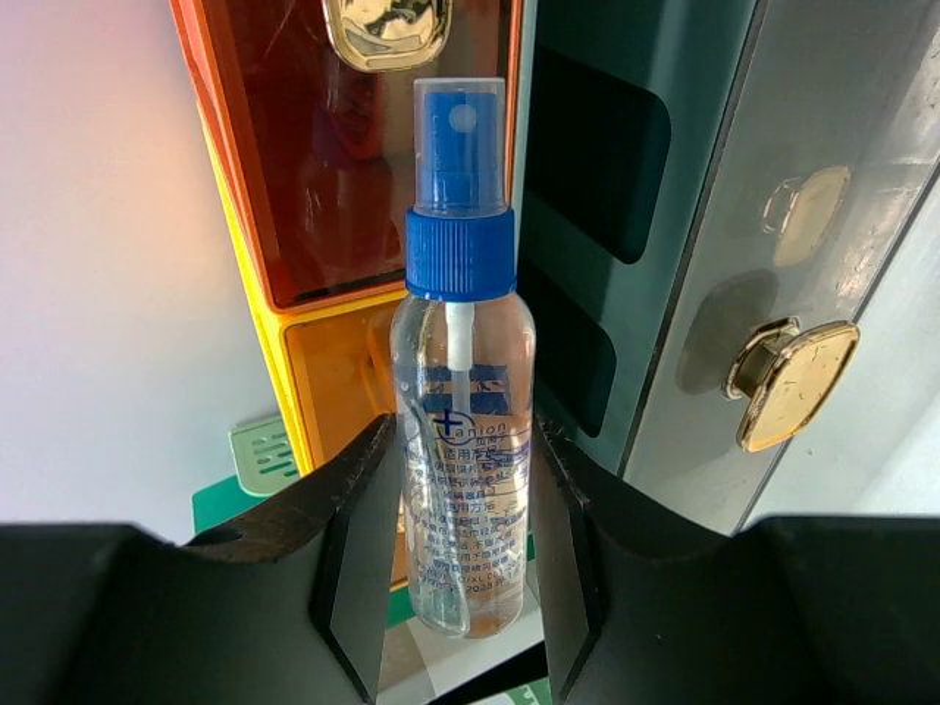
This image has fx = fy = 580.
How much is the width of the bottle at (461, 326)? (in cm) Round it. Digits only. 3
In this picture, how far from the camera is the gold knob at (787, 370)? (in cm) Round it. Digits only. 14
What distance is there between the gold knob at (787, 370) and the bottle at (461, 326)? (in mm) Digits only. 79
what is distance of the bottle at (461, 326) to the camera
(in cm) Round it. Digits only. 12
